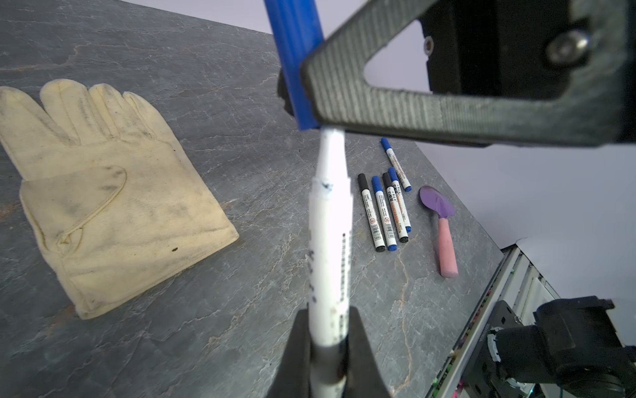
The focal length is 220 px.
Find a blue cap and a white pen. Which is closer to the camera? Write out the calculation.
Blue cap: pixel (376, 178), depth ≈ 42.2 cm
White pen: pixel (330, 195), depth ≈ 5.8 cm
Comparison: 5.8 < 42.2
Closer: white pen
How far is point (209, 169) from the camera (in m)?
0.288
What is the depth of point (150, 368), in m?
0.175
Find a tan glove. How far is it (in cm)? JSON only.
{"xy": [127, 217], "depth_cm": 21.7}
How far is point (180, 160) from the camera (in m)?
0.268
